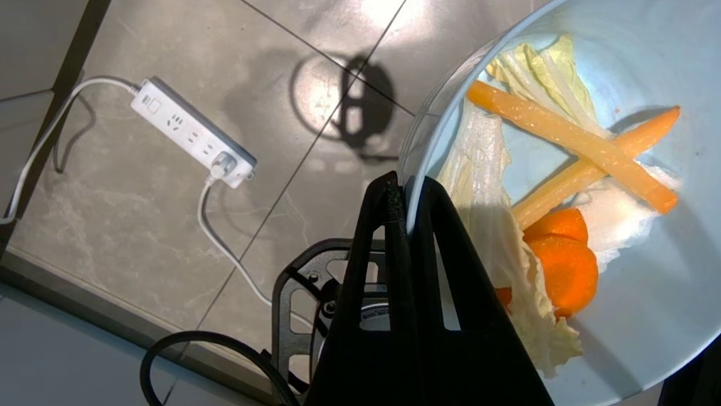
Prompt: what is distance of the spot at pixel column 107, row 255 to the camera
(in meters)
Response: Approximately 0.869 m.

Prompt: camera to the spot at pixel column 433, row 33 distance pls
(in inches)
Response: Roughly 28.6 in.

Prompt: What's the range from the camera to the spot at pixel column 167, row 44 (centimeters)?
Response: Maybe 73.1 cm.

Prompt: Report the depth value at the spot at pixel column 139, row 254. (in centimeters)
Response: Maybe 86.9 cm.

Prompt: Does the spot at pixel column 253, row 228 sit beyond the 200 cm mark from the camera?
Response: No

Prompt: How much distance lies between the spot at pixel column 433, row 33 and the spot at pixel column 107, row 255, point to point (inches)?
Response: That's roughly 27.8 in.

